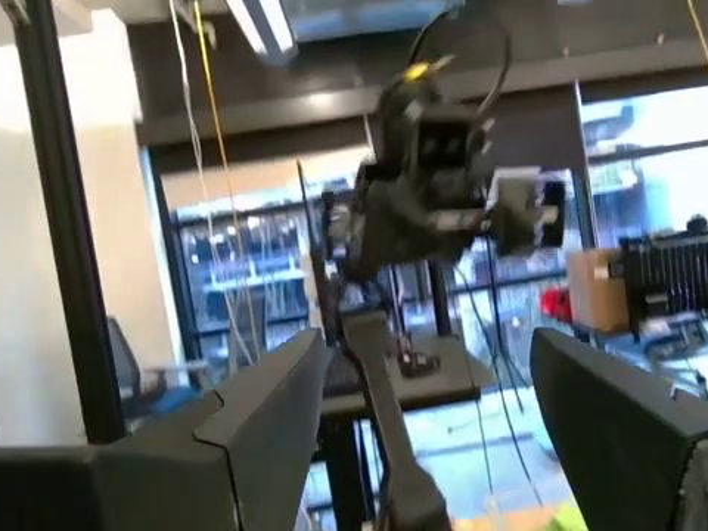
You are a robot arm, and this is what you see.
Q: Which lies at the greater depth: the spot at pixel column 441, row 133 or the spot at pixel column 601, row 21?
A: The spot at pixel column 601, row 21
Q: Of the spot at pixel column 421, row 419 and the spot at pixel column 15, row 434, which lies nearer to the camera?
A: The spot at pixel column 15, row 434
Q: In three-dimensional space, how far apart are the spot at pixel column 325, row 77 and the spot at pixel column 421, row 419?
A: 268 centimetres
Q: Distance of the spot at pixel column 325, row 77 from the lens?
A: 368 centimetres
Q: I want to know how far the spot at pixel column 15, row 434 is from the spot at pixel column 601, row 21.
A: 479 centimetres
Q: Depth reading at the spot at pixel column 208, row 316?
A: 378 centimetres
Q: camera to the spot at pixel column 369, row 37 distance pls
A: 366 centimetres
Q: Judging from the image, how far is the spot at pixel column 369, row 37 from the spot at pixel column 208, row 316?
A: 248 centimetres
